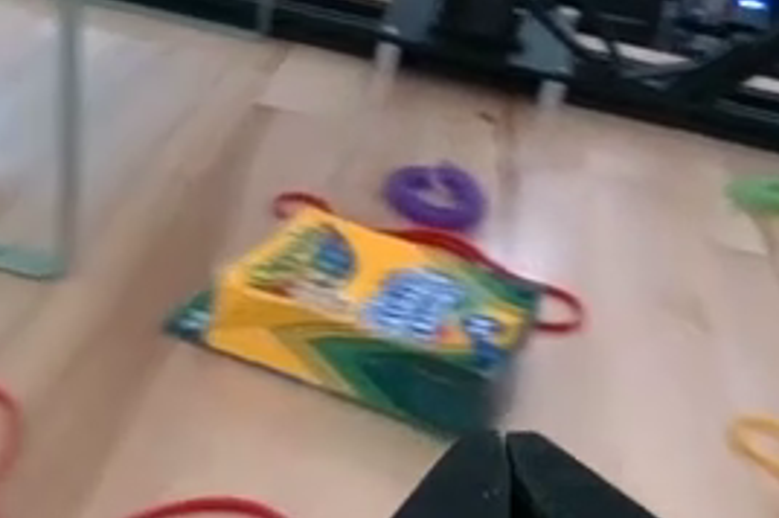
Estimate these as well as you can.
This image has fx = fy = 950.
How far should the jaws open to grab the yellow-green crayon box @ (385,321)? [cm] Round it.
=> about 10 cm
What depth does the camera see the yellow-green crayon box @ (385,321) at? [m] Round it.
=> about 0.31 m
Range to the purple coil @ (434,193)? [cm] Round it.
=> about 44 cm
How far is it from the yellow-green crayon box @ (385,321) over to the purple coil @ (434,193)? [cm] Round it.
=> about 15 cm
